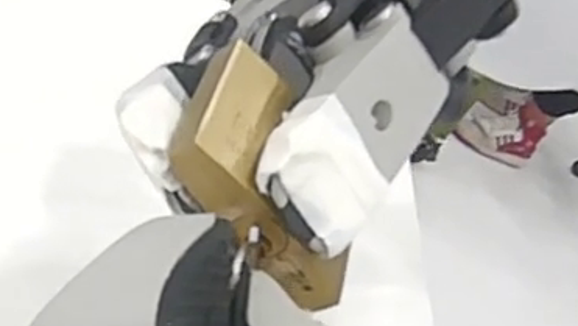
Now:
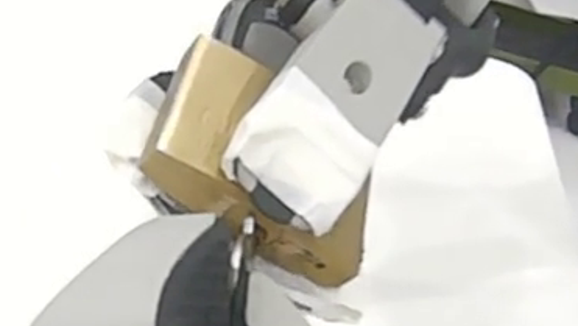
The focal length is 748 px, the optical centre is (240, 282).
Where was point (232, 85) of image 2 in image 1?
[259, 95]
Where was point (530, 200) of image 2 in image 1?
[389, 222]
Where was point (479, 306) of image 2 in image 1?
[336, 316]
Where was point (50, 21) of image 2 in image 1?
out of view
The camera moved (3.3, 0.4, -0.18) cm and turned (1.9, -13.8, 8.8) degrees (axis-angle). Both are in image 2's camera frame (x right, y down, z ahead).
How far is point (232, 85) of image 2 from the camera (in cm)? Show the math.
In image 1: (259, 95)
Lens distortion: small
With the camera's turn undone = (259, 95) rotated by (-1.9, 13.8, -8.8) degrees = (414, 101)
Shift in x = 414 - 232 = 182 px
Pixels from centre = 414 - 240 = 174 px
Depth = (focal length × move right - pixels from centre × move ahead) / shift = (748 × 3.3 - 174 × (-0.18)) / 182 = (2468.4 - (-31.32)) / 182 = 2499.72 / 182 = 13.7 cm
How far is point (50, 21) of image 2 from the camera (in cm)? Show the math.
In image 1: out of view, so can't triangulate
Estimated depth ≈ 58.3 cm
